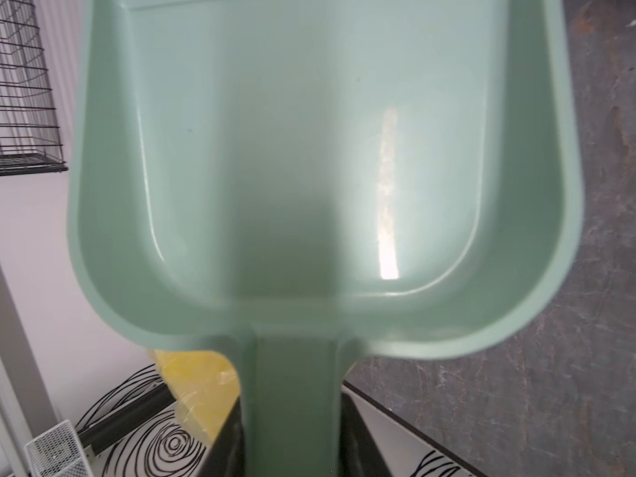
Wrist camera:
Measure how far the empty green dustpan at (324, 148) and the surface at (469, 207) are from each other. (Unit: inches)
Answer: about 2.0 inches
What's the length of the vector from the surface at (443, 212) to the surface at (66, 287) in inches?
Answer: about 20.9 inches
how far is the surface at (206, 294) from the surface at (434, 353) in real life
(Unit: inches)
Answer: about 3.1 inches
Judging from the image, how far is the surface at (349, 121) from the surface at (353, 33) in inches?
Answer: about 1.1 inches
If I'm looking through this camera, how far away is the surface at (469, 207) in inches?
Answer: about 4.0 inches
